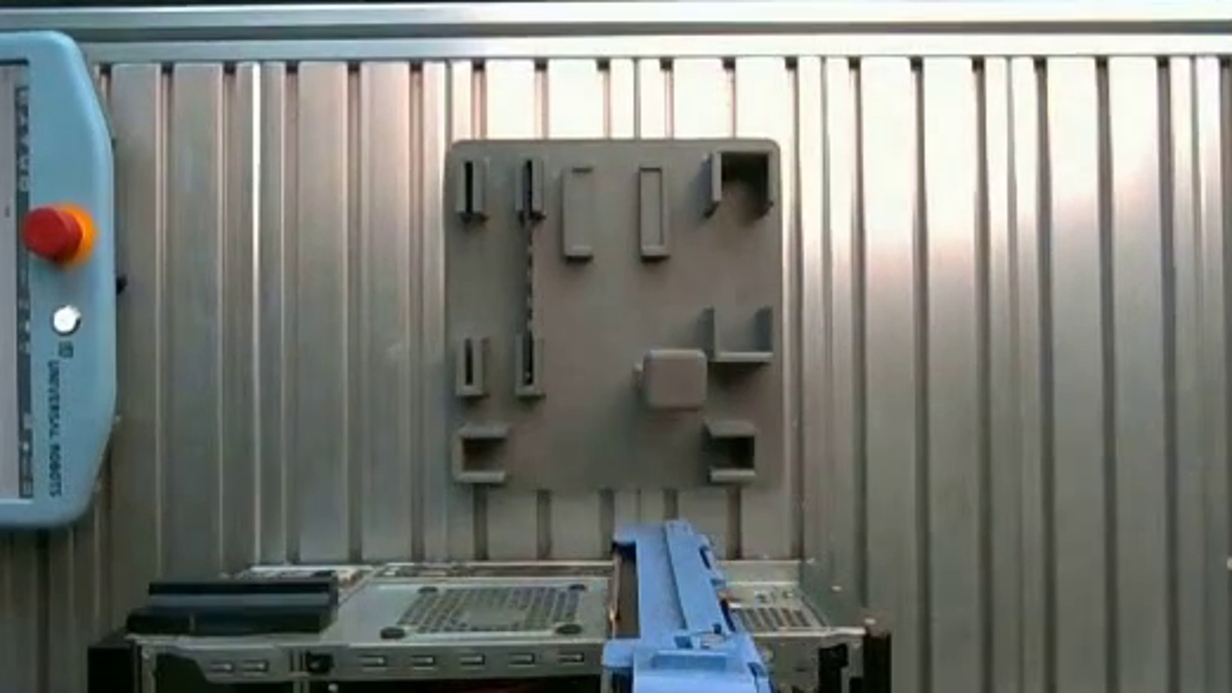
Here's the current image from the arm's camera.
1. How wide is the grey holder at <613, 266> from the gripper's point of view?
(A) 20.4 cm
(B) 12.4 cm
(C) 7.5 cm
A
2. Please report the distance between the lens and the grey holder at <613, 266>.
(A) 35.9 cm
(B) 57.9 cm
B
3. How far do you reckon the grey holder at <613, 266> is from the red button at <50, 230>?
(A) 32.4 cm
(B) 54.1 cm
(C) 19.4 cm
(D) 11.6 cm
A
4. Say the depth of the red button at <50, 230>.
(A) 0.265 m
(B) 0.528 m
B
